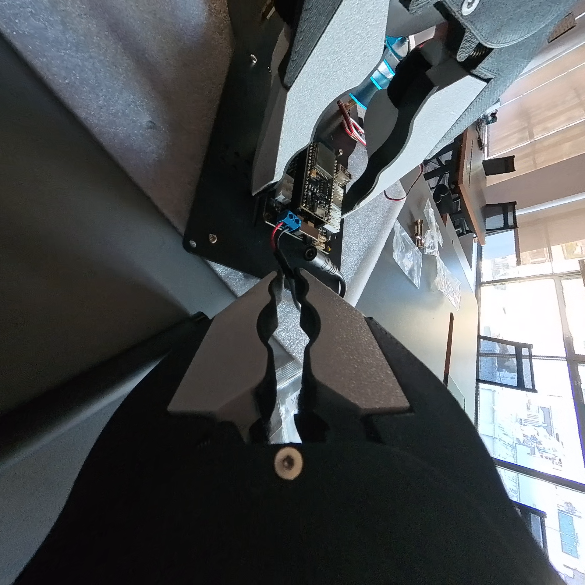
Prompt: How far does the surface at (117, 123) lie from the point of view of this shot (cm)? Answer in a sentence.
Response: The depth of the surface at (117, 123) is 12.0 centimetres.

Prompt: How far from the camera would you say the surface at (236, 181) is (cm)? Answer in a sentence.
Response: Seen from the camera, the surface at (236, 181) lies at a depth of 15.2 centimetres.

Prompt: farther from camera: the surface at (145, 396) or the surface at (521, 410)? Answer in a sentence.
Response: Between the surface at (145, 396) and the surface at (521, 410), the object deeper in the scene is the surface at (521, 410).

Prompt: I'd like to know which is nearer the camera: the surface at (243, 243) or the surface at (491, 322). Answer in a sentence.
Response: Depth-wise, of the surface at (243, 243) and the surface at (491, 322), the nearer is the surface at (243, 243).

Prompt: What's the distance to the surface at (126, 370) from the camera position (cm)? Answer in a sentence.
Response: The surface at (126, 370) is at a depth of 10.2 centimetres.

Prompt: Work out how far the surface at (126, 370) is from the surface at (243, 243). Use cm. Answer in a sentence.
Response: The surface at (126, 370) and the surface at (243, 243) sit about 8.7 centimetres from each other.

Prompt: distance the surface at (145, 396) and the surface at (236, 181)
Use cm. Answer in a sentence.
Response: The distance from the surface at (145, 396) to the surface at (236, 181) is 12.9 centimetres.

